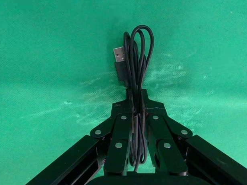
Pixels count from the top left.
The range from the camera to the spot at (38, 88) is 0.166 m.
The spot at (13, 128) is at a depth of 0.171 m.
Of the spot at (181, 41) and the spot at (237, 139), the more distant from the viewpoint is the spot at (237, 139).
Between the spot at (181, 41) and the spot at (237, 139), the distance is 0.136 m.
